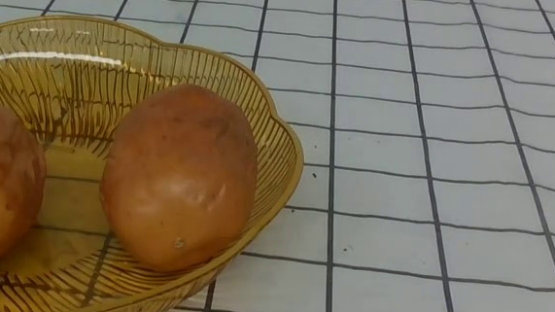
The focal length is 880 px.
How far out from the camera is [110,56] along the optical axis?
463 millimetres

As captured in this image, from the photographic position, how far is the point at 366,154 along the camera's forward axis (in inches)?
18.33

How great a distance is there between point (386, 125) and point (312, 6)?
0.566ft

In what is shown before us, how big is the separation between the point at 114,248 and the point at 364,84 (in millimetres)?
220

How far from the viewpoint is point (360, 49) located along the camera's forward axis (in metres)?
0.581

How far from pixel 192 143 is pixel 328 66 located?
234 millimetres

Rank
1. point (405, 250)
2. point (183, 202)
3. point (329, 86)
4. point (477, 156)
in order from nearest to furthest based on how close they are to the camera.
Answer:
1. point (183, 202)
2. point (405, 250)
3. point (477, 156)
4. point (329, 86)

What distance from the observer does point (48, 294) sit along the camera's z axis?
34.3 centimetres

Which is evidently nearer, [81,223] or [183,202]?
[183,202]

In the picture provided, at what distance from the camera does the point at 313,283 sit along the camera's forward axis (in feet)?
1.213

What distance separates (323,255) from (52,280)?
4.61 inches

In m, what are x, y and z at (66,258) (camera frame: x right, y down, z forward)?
(-0.089, 0.043, 0.365)

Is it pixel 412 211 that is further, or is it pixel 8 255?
pixel 412 211

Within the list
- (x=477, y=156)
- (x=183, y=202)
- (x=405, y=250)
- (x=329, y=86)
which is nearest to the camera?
(x=183, y=202)

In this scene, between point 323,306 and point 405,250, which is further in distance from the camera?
point 405,250

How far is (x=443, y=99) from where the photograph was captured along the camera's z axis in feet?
1.737

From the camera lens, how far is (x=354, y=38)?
0.597m

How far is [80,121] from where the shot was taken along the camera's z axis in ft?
1.504

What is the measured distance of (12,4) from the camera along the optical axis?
1.964 feet

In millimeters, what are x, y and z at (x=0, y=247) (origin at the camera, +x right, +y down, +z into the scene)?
(-105, 35, 326)

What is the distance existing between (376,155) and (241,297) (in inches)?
5.55

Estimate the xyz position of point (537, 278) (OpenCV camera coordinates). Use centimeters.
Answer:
(11.0, 5.3, 38.9)

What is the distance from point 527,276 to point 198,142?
15.7 cm
